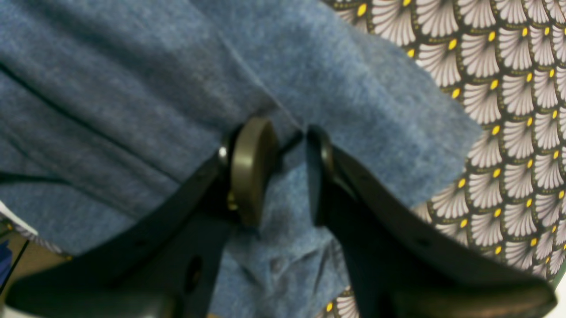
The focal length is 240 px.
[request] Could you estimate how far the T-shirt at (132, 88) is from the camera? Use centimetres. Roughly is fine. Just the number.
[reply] 11
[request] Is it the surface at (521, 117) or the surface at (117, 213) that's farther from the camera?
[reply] surface at (521, 117)
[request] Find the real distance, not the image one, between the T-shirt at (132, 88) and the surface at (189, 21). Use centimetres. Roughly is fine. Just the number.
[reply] 4
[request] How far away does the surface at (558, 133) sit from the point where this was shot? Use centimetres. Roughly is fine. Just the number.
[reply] 16
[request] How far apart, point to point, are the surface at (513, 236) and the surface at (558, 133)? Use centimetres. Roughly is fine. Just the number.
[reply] 8
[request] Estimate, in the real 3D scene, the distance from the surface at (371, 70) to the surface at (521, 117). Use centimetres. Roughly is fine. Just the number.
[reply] 13
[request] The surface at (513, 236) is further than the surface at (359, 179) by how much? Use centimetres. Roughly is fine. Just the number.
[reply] 9
